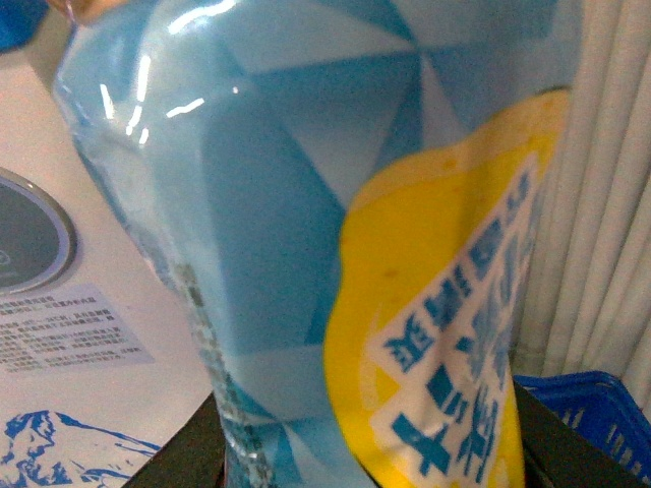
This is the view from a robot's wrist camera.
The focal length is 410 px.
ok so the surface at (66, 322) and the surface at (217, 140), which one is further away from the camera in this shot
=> The surface at (66, 322)
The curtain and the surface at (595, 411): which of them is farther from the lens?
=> The surface at (595, 411)
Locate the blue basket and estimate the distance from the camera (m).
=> (586, 407), 0.54 metres
